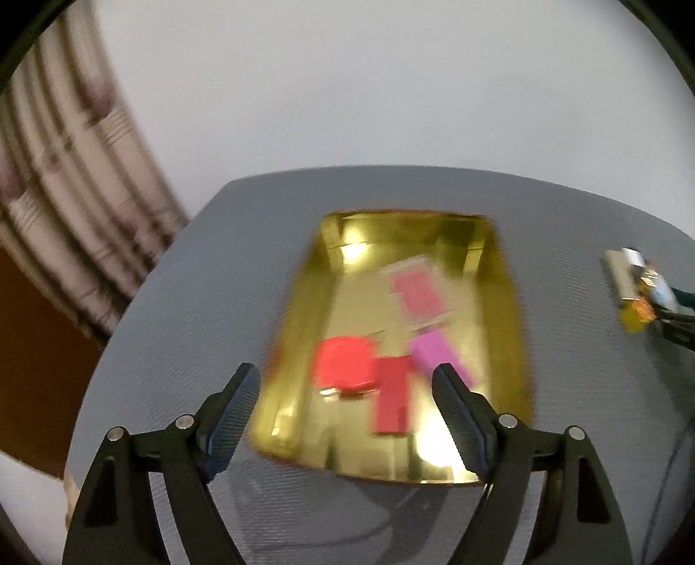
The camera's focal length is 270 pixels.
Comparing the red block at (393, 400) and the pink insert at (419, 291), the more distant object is the pink insert.
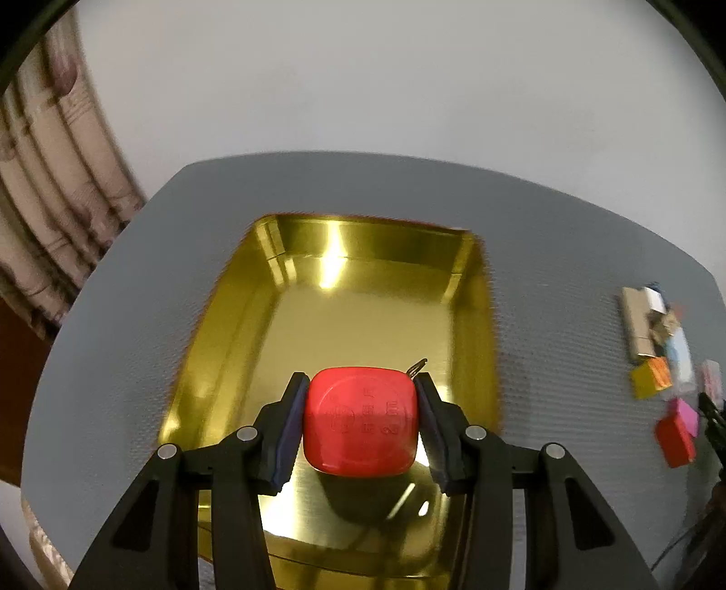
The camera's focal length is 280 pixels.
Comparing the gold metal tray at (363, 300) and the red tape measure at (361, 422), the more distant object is the gold metal tray.
